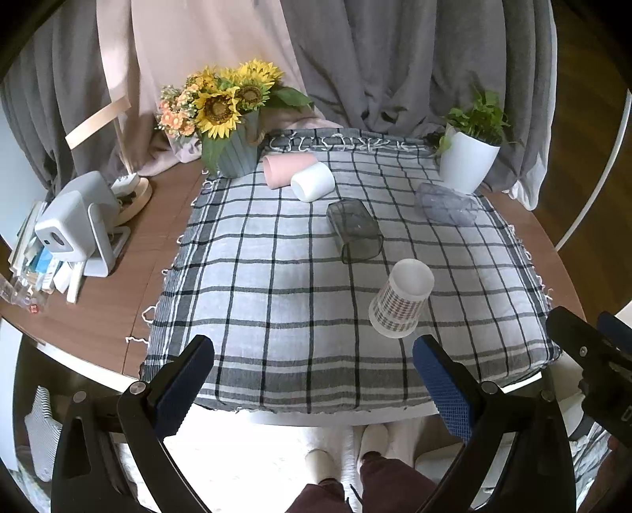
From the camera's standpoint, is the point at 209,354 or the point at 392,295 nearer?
the point at 209,354

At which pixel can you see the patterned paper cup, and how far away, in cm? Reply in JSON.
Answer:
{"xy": [400, 298], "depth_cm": 24.6}

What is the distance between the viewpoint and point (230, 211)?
452mm

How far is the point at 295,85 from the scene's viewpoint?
1.555 feet

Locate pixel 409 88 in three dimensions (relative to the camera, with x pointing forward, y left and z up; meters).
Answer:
(0.417, -0.223, 0.416)

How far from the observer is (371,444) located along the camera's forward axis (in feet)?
2.485

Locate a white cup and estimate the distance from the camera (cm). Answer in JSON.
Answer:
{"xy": [312, 182], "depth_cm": 42.6}

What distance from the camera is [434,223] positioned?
0.430m

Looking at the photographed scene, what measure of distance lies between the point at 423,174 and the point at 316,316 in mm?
457

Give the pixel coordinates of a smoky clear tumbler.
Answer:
[356,231]

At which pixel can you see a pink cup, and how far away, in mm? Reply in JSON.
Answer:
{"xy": [284, 167], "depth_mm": 445}

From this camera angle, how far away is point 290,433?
32.59 inches

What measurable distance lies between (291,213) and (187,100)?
0.294 meters

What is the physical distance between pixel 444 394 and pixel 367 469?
30.38 inches

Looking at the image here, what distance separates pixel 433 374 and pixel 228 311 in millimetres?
297

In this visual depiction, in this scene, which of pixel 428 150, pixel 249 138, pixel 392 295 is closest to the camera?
pixel 392 295

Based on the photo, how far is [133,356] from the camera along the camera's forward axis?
284mm

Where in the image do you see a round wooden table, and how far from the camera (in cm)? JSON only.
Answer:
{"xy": [166, 232], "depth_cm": 43.7}

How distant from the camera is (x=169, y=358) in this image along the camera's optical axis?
0.284 metres

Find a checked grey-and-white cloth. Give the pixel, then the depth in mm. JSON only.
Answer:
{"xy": [277, 284], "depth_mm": 355}

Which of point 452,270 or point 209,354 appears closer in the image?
point 209,354

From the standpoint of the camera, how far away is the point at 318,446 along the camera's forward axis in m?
0.791

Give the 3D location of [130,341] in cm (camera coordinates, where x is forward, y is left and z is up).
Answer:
(29.8, 29.5, -11.9)
